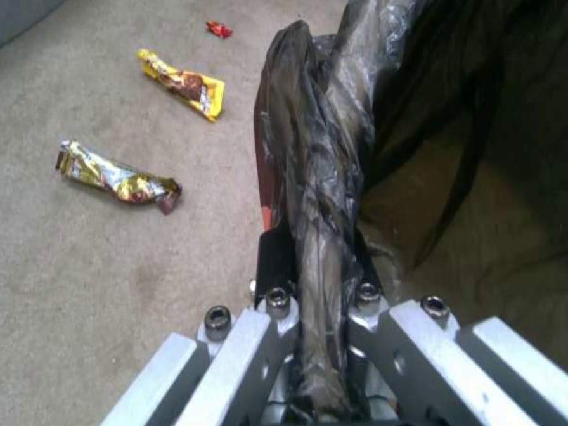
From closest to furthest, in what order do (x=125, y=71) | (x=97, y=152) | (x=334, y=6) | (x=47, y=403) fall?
(x=47, y=403)
(x=97, y=152)
(x=125, y=71)
(x=334, y=6)

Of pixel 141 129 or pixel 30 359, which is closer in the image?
pixel 30 359

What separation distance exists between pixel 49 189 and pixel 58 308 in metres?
0.16

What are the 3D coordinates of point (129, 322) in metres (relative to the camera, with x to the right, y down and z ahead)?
(-0.219, 0.117, 0.439)

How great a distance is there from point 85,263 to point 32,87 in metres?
0.33

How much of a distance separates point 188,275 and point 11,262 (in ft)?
0.77

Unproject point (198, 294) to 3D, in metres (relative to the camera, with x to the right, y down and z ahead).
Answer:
(-0.132, 0.095, 0.484)

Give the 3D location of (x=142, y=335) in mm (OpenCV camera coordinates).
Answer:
(-199, 130, 436)

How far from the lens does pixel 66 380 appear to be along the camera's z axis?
382mm

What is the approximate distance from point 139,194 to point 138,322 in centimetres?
16.3

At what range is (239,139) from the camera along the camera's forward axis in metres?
0.70

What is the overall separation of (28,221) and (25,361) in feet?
0.53

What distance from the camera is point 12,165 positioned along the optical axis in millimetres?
494

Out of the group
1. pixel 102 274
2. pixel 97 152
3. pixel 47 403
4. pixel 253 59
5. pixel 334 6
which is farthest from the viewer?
pixel 334 6

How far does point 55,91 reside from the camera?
0.60 meters

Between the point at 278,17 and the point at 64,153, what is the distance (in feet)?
2.64

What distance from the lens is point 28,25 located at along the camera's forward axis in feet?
2.20

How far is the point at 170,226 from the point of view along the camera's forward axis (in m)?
0.53

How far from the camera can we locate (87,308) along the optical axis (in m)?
0.43

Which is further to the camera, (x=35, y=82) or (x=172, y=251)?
(x=35, y=82)

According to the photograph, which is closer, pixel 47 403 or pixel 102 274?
pixel 47 403

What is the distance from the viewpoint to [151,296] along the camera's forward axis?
0.47 metres

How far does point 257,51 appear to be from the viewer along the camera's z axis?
0.93 meters
